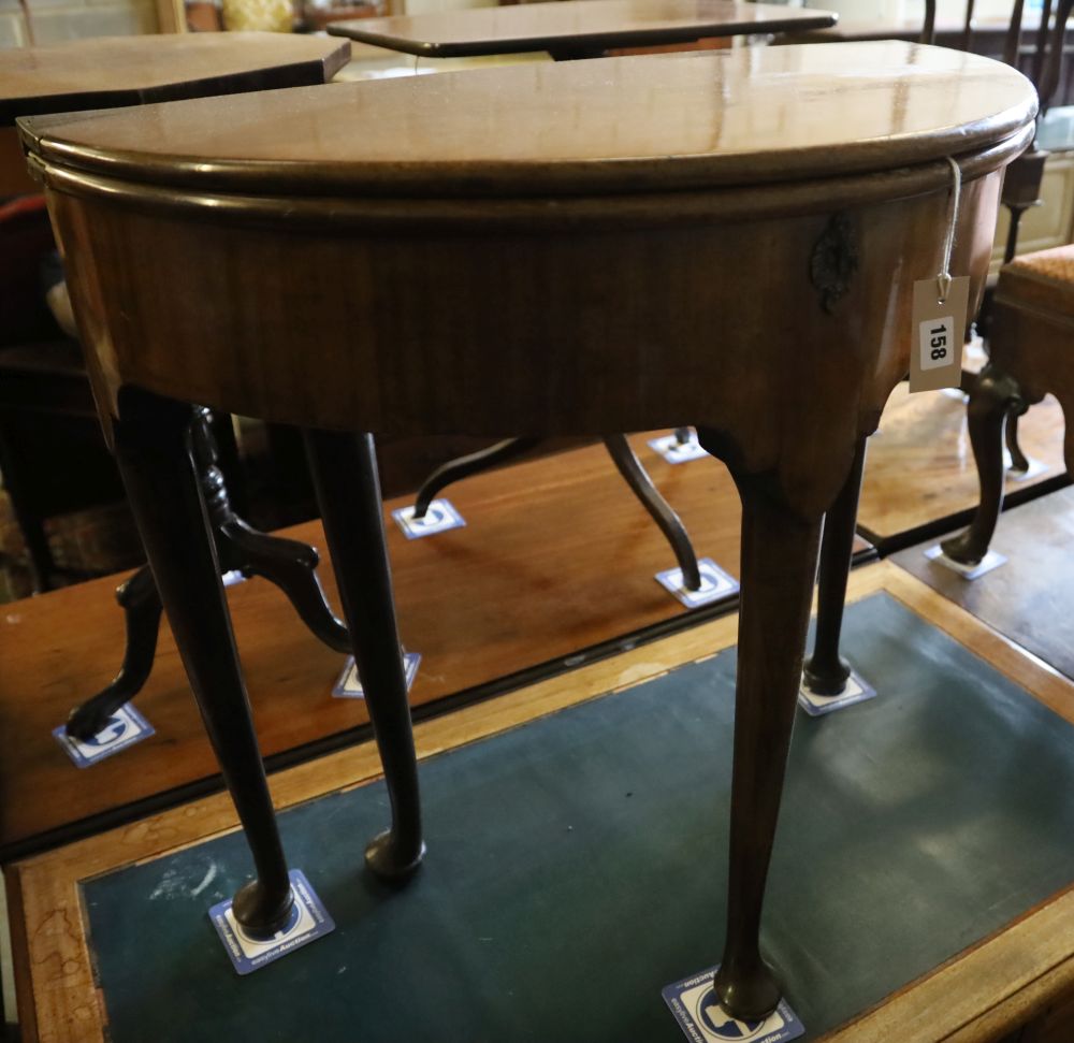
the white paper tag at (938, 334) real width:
0.04 m.
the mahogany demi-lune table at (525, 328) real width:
0.72 m.
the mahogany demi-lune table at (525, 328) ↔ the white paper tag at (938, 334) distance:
0.34 m.
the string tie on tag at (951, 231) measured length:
0.11 m.
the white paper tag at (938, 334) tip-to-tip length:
0.09 m.
